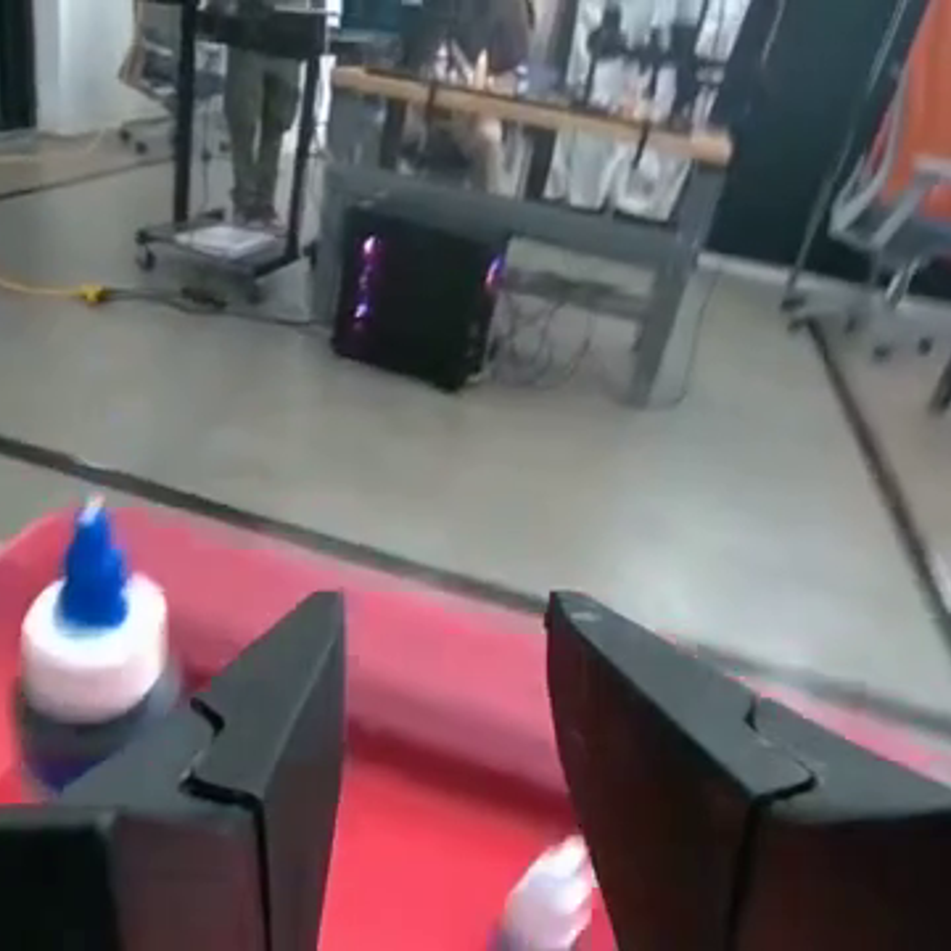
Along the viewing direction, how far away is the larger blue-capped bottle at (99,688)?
Roughly 17cm.
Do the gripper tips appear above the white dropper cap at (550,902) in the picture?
Yes.
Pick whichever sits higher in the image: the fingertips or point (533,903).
The fingertips.
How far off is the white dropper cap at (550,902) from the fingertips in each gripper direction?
Right 3cm, down 11cm, forward 5cm.
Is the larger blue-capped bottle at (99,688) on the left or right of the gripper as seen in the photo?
Left.
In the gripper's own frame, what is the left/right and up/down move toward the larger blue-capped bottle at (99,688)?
Left 6cm, down 4cm.
